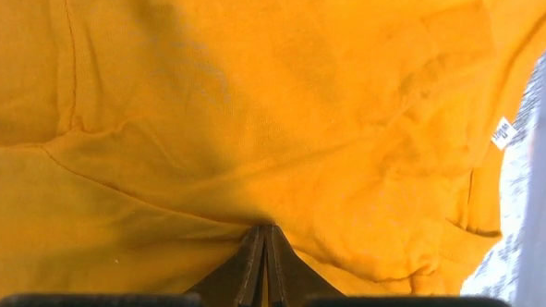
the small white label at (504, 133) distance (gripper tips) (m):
0.16
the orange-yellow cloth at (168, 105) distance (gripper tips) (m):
0.06
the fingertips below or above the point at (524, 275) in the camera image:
above
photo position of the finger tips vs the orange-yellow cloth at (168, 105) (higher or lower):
lower
